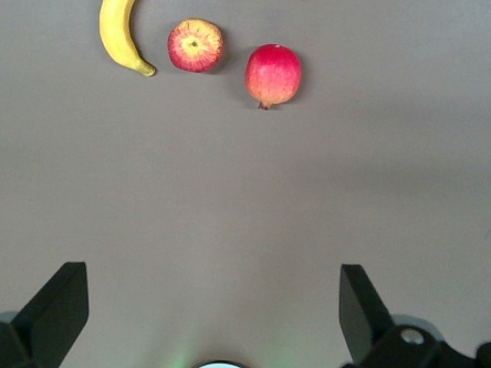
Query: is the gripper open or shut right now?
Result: open
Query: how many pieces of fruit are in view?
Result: There are three pieces of fruit.
Query: Let me know the depth of the banana at (127, 0). Answer in a sentence.
Result: The z-distance from the camera to the banana at (127, 0) is 0.577 m.
Query: To grasp the apple at (195, 46), what opening width is needed? Answer in a sentence.
Result: The apple at (195, 46) measures 0.071 m across.
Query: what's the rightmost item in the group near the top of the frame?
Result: a red pomegranate
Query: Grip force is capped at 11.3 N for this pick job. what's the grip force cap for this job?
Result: The grip force cap is 11.3 N.
Query: So how far away from us is the apple at (195, 46) in this picture? Answer in a sentence.
Result: The apple at (195, 46) is at a depth of 0.550 m.
